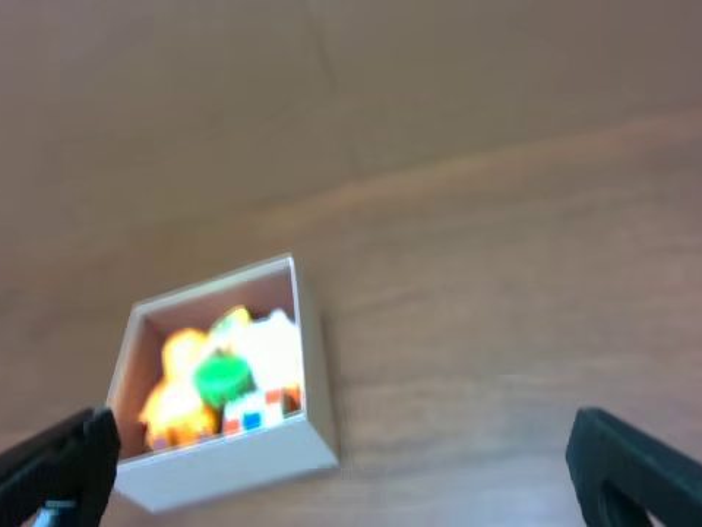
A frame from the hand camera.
### Tell me how the hand must move, in its own frame, to be at the box at pixel column 173, row 477. (in centimeters) Format: JSON Positive means left and up and forward.
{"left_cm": 14.2, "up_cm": -26.6, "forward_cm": 21.9}

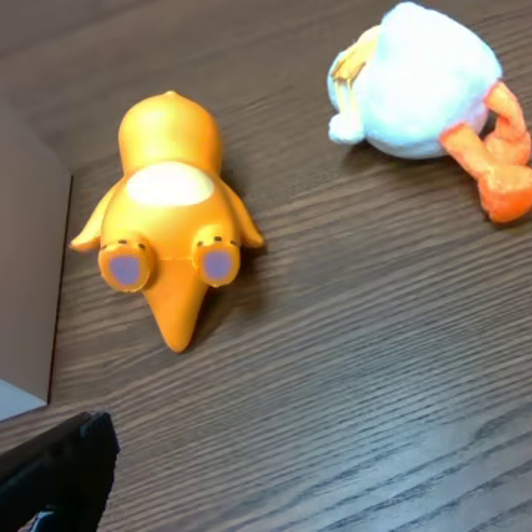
### Tell me how the hand must move, in its own frame, to be at the white plush at pixel column 430, row 74. (in centimeters) Format: JSON Count left and up and forward as positive.
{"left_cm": -4.7, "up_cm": 5.8, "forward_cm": 18.7}

